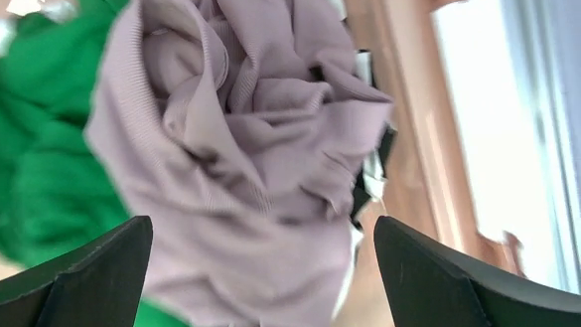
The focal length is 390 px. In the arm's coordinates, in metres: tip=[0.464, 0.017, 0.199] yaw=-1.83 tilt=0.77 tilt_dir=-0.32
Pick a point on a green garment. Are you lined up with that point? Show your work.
Green garment: at (26, 182)
Where the gripper would land, going straight down: (257, 200)
Offset right in the picture ~ -0.130 m
Offset up in the picture ~ 0.009 m
Picture right, in the arm's axes = (cos(yaw), sin(yaw)) = (cos(-1.83), sin(-1.83)) = (-0.256, -0.967)
Picture up, in the arm's axes = (-sin(yaw), cos(yaw)) = (0.967, -0.256)
Move = offset right * picture right + offset up * picture up = -0.130 * (-0.256, -0.967) + 0.009 * (0.967, -0.256) = (0.042, 0.123) m
Goal = tip + move = (0.464, 0.017) + (0.042, 0.123) = (0.506, 0.140) m
Distance to move = sqrt(0.042**2 + 0.123**2) = 0.130 m
Lined up (within 0.02 m)? 0.130 >= 0.02, so no
